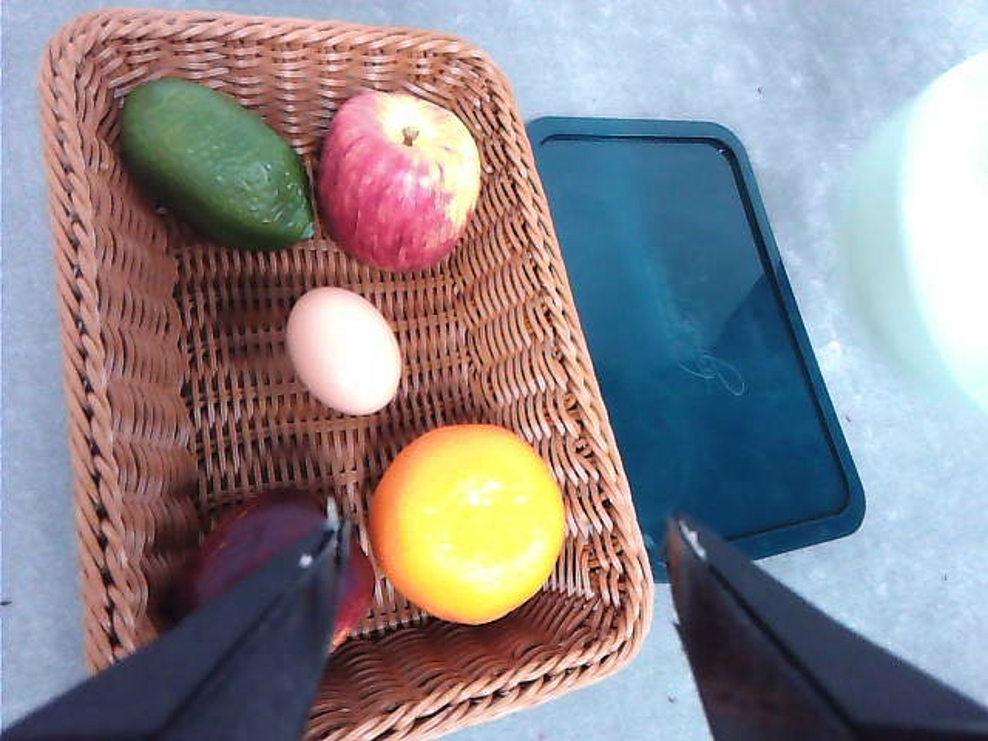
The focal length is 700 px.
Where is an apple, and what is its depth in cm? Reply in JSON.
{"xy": [400, 179], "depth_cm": 28.6}
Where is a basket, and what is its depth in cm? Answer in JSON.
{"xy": [96, 386], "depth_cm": 23.7}
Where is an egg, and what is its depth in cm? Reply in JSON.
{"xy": [343, 351], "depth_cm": 28.5}
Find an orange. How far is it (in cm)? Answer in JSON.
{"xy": [465, 522], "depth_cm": 26.1}
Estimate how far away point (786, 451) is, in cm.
40.8
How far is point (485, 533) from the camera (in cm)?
26.1
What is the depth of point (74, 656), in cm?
26.5
